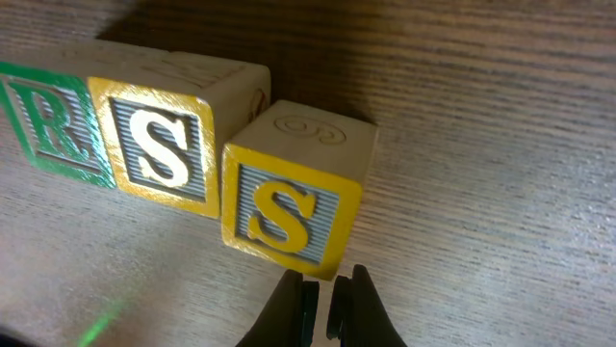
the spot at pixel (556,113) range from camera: 7.1 cm
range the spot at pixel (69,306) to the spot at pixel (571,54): 28.6 cm
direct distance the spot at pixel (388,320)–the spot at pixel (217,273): 9.6 cm
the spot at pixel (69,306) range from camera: 21.1 cm
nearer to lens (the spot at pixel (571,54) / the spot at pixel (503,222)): The spot at pixel (571,54)
